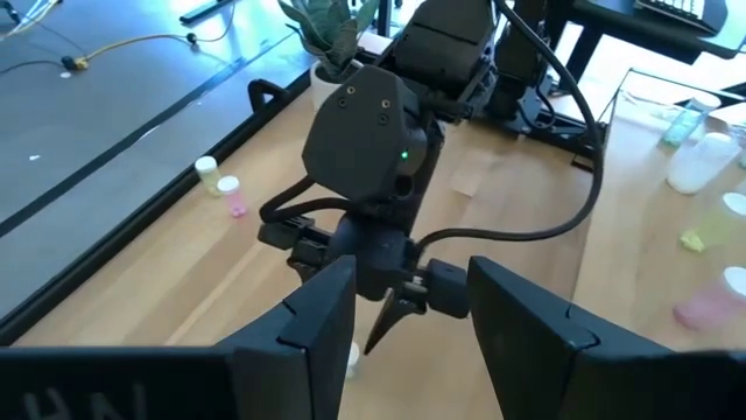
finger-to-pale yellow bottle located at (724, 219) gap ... 36.9 cm
